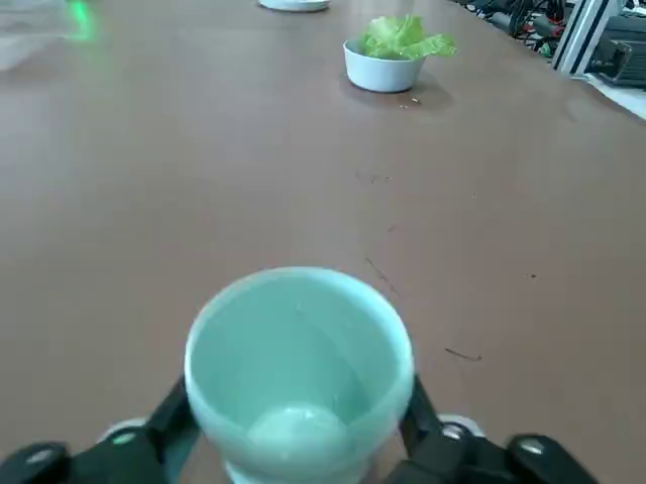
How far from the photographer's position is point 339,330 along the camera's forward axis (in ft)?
0.478

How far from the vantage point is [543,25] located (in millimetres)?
882

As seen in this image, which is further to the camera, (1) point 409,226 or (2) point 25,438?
(1) point 409,226

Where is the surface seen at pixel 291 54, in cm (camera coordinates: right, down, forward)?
(-5.6, -32.0, 65.9)

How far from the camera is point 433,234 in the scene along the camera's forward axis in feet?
1.034

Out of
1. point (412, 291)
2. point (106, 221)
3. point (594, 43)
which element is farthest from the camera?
point (594, 43)

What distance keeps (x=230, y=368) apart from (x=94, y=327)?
13.4 cm

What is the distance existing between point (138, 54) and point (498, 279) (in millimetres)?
631

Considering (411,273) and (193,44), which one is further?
(193,44)

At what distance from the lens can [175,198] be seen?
33.3 cm

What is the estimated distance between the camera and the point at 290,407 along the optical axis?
0.574ft

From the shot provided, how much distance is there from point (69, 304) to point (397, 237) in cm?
23.1

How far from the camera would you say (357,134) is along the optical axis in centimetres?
44.4

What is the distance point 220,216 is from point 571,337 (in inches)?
10.40

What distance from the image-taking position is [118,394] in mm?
201

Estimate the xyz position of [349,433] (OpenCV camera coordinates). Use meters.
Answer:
(0.008, 0.057, 0.117)

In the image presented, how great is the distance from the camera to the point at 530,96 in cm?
57.5

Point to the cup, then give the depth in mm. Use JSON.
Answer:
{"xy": [300, 364], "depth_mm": 161}
